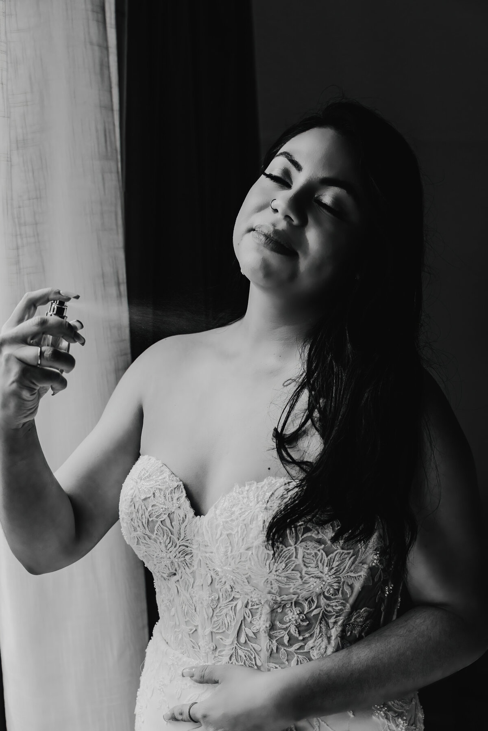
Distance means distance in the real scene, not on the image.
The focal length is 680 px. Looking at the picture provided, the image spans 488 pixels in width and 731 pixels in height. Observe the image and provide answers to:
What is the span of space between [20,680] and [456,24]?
194 centimetres

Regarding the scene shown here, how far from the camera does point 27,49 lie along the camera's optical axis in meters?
1.09

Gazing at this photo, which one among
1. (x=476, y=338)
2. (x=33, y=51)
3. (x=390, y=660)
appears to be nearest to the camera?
(x=390, y=660)

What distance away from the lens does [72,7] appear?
1123 mm

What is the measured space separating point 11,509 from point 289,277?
0.51m

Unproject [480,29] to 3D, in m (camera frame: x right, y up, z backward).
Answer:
(0.66, 0.94, -1.91)

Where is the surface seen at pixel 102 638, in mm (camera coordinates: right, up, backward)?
(-250, -481, -1201)

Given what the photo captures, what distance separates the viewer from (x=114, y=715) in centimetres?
122

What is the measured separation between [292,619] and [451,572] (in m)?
0.23

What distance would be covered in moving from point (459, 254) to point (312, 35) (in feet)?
2.58

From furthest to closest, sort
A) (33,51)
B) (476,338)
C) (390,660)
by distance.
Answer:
(476,338) → (33,51) → (390,660)

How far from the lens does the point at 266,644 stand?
3.13 ft

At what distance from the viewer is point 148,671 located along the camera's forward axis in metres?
1.06

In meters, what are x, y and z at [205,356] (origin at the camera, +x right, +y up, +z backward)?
(-0.07, 0.02, -1.17)

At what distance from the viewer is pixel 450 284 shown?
6.57ft

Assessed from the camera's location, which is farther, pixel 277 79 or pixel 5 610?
pixel 277 79

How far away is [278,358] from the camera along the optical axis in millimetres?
1104

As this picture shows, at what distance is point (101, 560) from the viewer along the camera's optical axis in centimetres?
123

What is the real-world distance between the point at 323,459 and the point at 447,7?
156 centimetres

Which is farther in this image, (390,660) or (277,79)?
(277,79)

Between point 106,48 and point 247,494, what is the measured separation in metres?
0.80

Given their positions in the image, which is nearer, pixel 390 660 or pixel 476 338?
pixel 390 660

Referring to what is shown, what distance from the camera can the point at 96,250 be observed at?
46.6 inches
